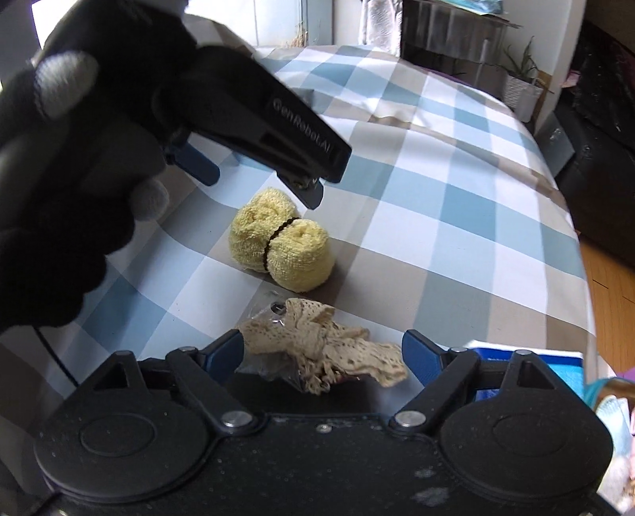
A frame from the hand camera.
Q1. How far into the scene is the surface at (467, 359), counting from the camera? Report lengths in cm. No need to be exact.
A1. 8 centimeters

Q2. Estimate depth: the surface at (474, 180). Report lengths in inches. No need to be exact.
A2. 12 inches

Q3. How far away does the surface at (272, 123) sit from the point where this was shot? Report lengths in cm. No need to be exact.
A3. 8 centimeters

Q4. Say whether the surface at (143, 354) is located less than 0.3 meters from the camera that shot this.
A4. yep

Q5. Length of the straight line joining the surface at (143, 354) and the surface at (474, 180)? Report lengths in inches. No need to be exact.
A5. 15 inches

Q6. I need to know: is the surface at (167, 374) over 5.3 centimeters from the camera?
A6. yep

